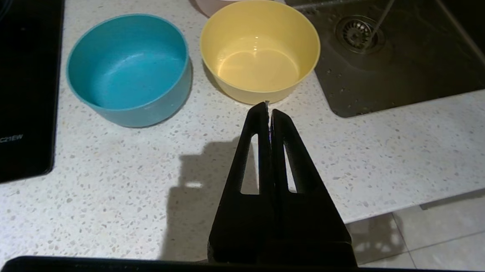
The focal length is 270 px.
[request] open gripper how much for the yellow bowl at x=259, y=38? No need to be exact. Tell me briefly.
[reply] I'd say 119 mm.
